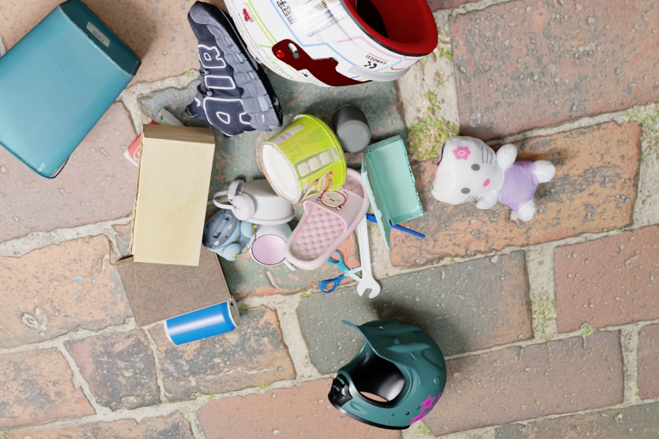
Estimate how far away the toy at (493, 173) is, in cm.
111.0
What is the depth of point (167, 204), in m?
1.053
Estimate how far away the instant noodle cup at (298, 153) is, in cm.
105.6
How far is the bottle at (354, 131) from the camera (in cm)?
105.8
